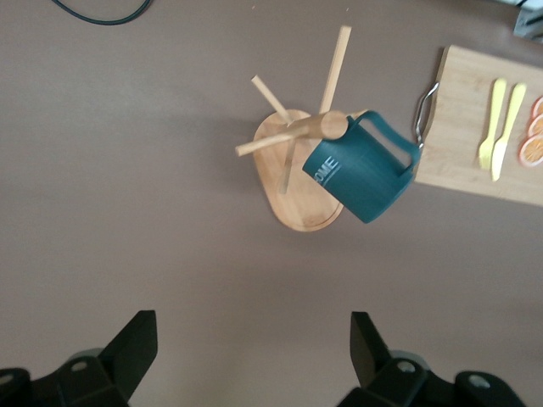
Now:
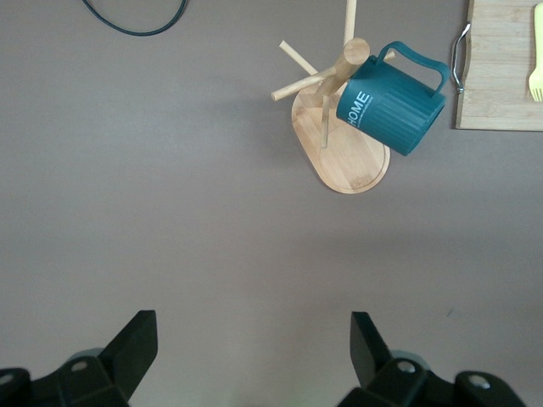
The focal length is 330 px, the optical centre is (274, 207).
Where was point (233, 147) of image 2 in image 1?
[185, 166]
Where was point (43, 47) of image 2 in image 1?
out of view
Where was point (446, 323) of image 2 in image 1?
hidden
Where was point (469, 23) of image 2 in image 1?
[437, 83]
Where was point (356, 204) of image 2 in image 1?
[306, 241]
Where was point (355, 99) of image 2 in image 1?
[324, 163]
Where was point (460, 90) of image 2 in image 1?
[420, 145]
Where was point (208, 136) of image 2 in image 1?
[158, 150]
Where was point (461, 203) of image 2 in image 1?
[404, 251]
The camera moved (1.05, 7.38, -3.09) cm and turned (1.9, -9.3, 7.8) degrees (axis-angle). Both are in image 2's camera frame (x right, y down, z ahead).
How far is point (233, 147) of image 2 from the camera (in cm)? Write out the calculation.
Same point in image 1: (185, 166)
Lens distortion: small
Corrected for the turn = (185, 166) rotated by (-1.9, 9.3, -7.8) degrees = (237, 187)
Parallax in y = 187 - 147 = 40 px
Pixels from centre = 187 - 207 = -20 px
Depth = (focal length * move down - pixels from centre * move ahead) / parallax = (330 * 7.38 - (-20) * (-3.09)) / 40 = (2435.4 - 61.8) / 40 = 2373.6 / 40 = 59.3 cm
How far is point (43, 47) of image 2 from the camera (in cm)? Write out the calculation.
Same point in image 1: out of view, so can't triangulate
Depth ~ 57.9 cm
